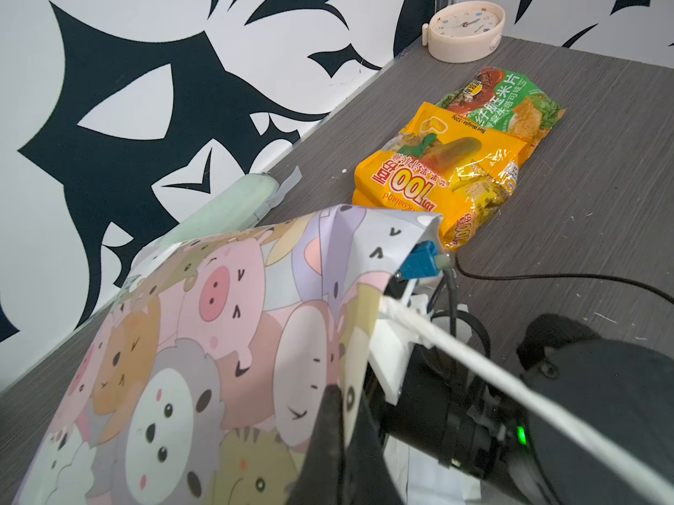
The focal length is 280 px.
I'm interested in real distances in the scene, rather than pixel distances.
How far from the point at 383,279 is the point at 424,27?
0.590 metres

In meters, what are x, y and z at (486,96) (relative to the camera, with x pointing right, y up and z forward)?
(0.206, 0.202, 0.378)

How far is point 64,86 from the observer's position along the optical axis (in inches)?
11.19

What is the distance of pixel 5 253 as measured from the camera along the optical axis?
321mm

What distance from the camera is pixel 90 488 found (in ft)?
0.576

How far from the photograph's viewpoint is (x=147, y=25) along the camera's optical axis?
30.1 centimetres

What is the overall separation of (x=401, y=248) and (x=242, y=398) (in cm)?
9.2

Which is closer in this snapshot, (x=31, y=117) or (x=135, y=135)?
(x=31, y=117)

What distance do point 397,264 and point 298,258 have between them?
2.41 inches

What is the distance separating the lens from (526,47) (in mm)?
463

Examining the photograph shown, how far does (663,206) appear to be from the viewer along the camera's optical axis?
0.953ft

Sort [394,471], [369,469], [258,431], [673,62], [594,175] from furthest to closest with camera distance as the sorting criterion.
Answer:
[673,62], [594,175], [394,471], [258,431], [369,469]

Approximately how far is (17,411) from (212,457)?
0.394 metres

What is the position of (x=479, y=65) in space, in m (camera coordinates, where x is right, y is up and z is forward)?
(0.244, 0.299, 0.467)

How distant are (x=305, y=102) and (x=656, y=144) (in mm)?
479

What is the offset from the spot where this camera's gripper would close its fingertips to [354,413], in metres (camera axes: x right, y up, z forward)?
(0.004, 0.006, -0.017)

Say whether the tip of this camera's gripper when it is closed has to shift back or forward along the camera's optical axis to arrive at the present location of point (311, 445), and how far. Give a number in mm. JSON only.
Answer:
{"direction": "back", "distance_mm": 26}

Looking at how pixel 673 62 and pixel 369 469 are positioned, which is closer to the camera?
pixel 369 469

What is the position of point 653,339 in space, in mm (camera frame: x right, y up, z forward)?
(273, -70, 242)

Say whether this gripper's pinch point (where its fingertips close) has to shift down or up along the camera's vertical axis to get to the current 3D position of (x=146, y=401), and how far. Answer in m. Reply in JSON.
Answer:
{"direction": "down", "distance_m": 0.034}

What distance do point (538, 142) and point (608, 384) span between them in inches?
13.96

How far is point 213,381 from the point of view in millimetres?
142

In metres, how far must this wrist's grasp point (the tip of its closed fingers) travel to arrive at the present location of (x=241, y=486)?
0.053

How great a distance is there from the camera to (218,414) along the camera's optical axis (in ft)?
0.429

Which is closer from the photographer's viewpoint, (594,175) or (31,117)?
(31,117)

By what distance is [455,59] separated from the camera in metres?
0.482

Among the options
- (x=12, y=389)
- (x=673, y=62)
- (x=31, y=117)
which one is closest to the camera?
(x=31, y=117)
